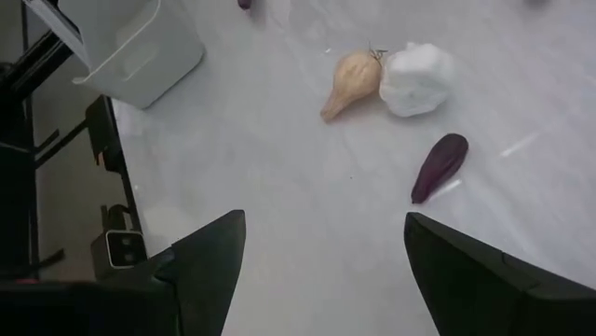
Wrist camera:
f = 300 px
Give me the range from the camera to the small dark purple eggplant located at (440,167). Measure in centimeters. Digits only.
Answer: 22.4
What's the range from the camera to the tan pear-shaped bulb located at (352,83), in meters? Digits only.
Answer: 0.256
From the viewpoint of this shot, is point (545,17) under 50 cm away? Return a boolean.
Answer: true
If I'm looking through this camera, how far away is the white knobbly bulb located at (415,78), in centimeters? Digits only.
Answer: 22.0
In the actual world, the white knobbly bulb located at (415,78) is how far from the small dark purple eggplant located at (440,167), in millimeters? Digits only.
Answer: 68
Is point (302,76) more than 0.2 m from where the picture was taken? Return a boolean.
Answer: true
